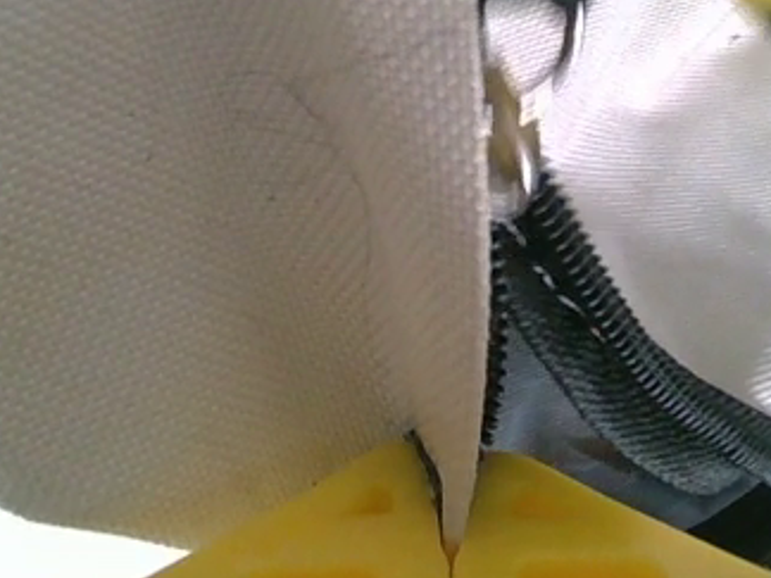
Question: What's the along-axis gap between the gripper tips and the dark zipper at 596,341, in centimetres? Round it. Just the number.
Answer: 3

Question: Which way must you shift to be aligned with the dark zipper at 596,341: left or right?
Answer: right

